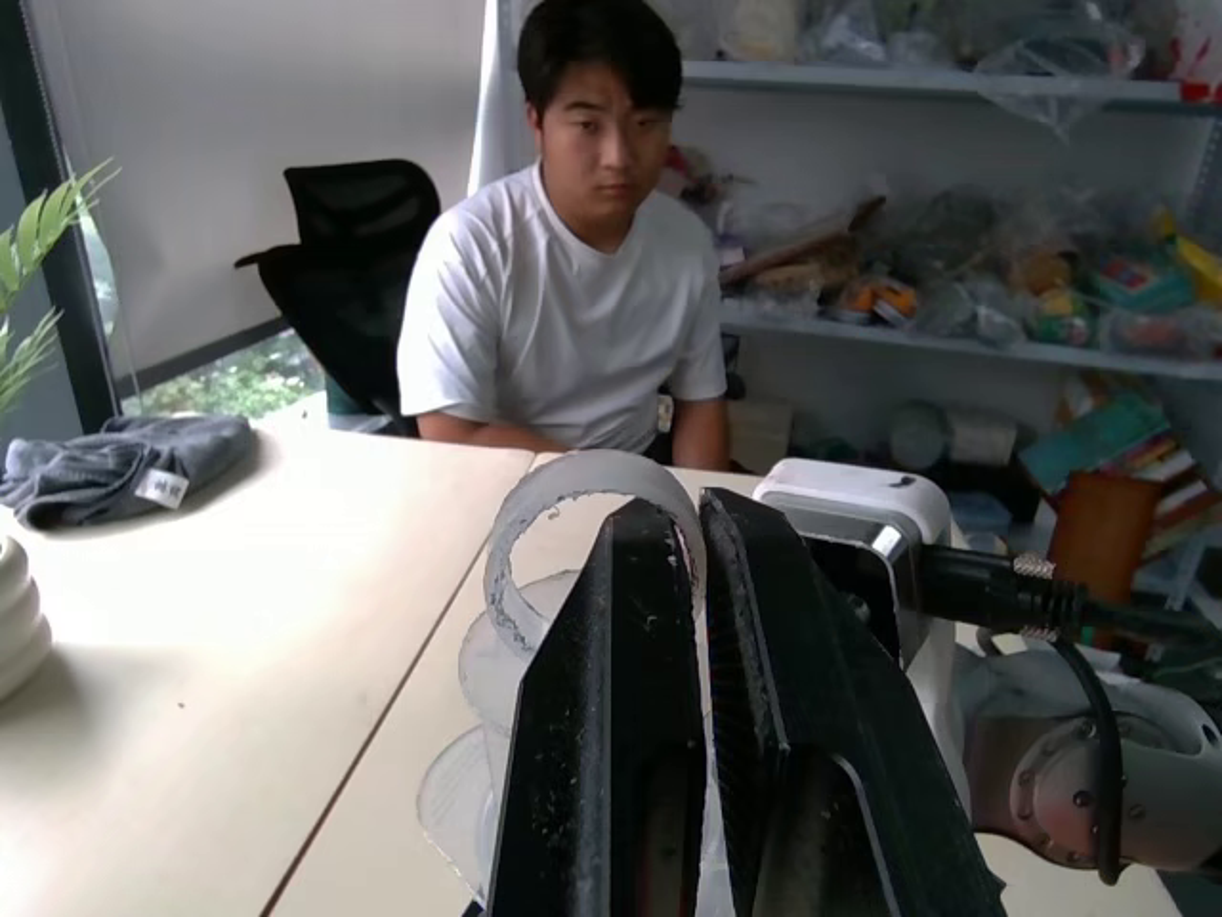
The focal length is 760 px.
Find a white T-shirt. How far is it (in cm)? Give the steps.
Pixel: (548, 335)
Edges: (410, 279), (718, 338)
Apparent size = sqrt((718 - 410)^2 + (338 - 279)^2) = 314 px
True size: about 44.7 cm
Depth = focal length * true size / apparent size = 760 * 44.7 / 314 = 108.2 cm
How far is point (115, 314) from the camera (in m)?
1.121
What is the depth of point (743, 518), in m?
0.086
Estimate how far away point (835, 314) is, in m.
1.504
